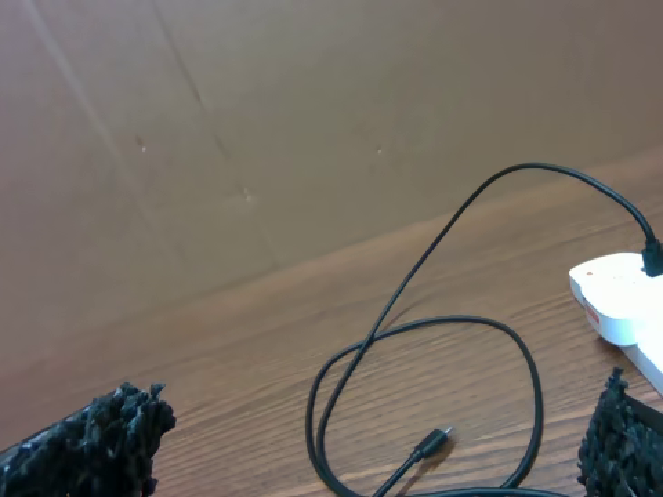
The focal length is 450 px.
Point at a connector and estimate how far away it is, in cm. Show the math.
Location: (655, 256)
Endpoints: (653, 241), (658, 275)
Size in the image = √((658 - 653)² + (275 - 241)²) = 34 px
Physical size ≈ 2.2 cm
Distance = focal length · physical size / size in the image = 450 · 2.2 / 34 = 29.1 cm
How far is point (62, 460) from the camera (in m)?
0.067
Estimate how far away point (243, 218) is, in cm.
63.1
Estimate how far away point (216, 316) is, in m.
0.589
